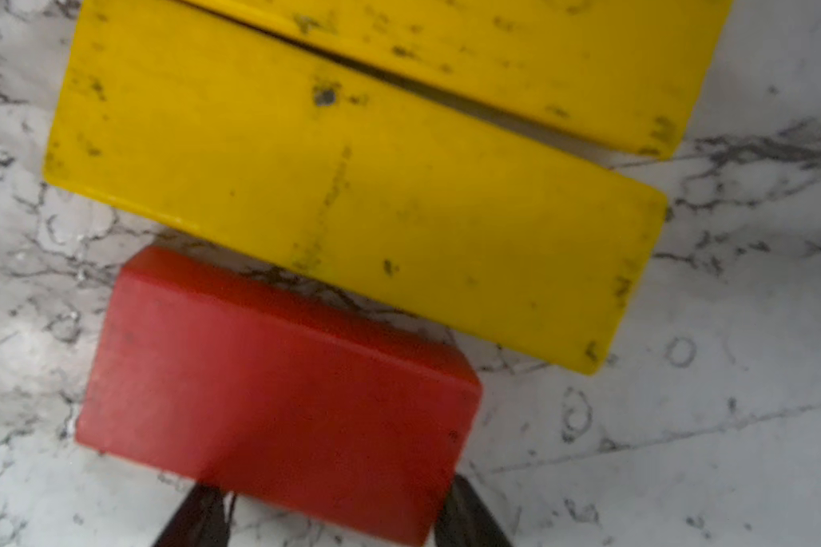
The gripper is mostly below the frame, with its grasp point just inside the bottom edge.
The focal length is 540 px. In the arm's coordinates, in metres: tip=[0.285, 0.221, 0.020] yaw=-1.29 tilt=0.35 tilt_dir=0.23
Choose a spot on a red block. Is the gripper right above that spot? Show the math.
Red block: at (276, 399)
Going straight down, the gripper lands at: (339, 517)
Gap right in the picture ≈ -0.010 m
Gap up in the picture ≈ 0.024 m
Picture right, in the arm's axes = (cos(yaw), sin(yaw)) = (cos(-1.29), sin(-1.29)) = (0.277, -0.961)
Picture up, in the arm's axes = (-sin(yaw), cos(yaw)) = (0.961, 0.277)
Move = gap right · picture right + gap up · picture up = -0.010 · (0.277, -0.961) + 0.024 · (0.961, 0.277) = (0.020, 0.016) m
Goal = tip + move = (0.285, 0.221) + (0.020, 0.016) = (0.305, 0.237) m
Distance to move = √(0.020² + 0.016²) = 0.026 m
Lined up (within 0.02 m)? 0.026 ≥ 0.02, so no
